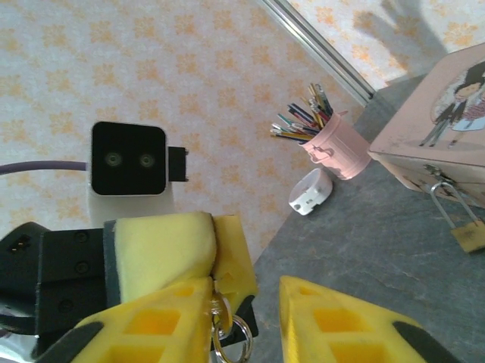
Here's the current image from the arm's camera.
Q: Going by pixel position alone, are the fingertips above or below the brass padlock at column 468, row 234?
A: In the photo, the fingertips are below the brass padlock at column 468, row 234.
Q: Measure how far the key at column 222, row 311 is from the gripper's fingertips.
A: roughly 22 millimetres
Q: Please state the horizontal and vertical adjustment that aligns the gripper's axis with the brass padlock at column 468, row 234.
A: Go 222 millimetres right and 105 millimetres down.
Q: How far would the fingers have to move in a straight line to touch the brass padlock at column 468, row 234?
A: 299 millimetres in a straight line.
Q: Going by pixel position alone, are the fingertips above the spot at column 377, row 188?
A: No.
